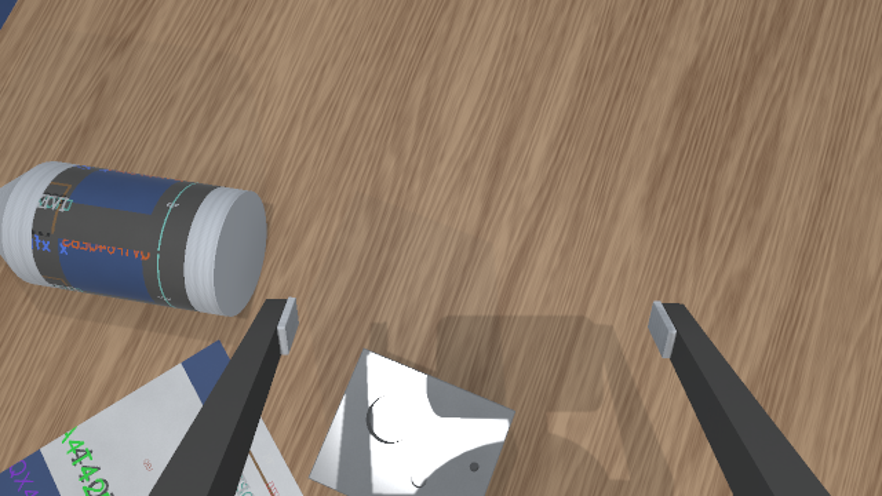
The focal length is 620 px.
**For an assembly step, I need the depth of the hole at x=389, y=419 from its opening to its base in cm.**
1.2 cm

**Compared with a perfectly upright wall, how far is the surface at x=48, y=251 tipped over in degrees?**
57°

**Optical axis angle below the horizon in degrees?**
77°

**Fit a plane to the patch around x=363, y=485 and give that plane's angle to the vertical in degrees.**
90°

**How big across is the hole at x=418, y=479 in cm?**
0.7 cm

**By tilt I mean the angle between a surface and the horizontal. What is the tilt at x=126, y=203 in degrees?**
19°

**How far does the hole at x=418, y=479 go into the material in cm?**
0.5 cm

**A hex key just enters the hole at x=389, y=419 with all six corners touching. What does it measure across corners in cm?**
2.2 cm

